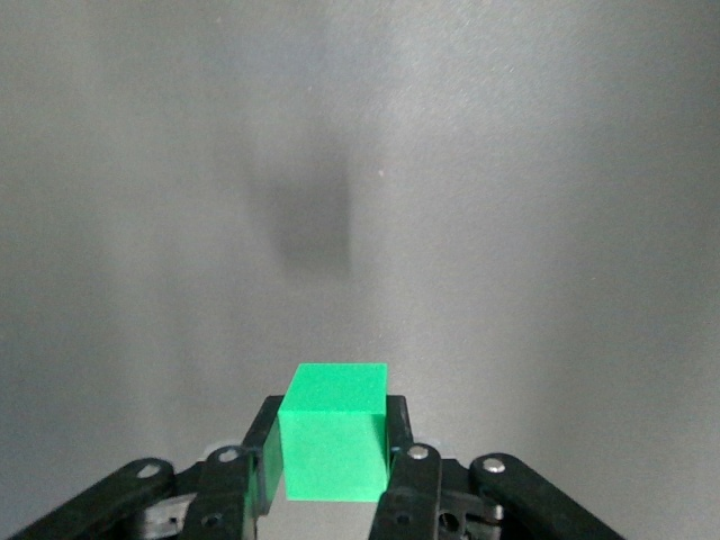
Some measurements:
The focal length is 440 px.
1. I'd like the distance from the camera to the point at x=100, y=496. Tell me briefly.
I'd say 10.0 cm.
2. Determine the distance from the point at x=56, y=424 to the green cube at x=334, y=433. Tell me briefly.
Straight line: 22.6 cm.
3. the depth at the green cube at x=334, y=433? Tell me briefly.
13.8 cm.
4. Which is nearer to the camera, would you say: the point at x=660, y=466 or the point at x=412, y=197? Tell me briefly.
The point at x=412, y=197, by the look of it.
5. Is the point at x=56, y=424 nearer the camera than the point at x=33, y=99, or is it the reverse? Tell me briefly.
The point at x=33, y=99, I think.
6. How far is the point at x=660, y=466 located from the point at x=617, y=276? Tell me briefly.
14.1 cm
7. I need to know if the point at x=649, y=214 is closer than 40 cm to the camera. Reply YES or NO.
YES
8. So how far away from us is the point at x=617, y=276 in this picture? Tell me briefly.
24.8 cm, roughly.
